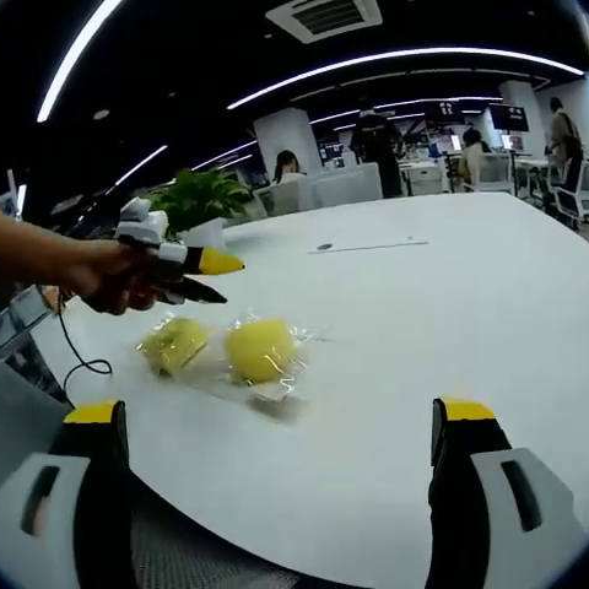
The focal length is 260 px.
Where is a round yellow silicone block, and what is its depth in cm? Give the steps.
Position in the image: (259, 349)
Opposite edges: (228, 360), (293, 343)
Apparent span = sqrt((293 - 228)^2 + (360 - 343)^2) = 67 px
Real span: about 7.7 cm
Distance from the camera = focal length * real span / apparent span = 260 * 7.7 / 67 = 29.9 cm
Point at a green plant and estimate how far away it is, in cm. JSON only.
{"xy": [201, 196], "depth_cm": 78.6}
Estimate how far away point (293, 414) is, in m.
0.227
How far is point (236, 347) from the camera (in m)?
0.290
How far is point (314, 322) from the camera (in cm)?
35.9
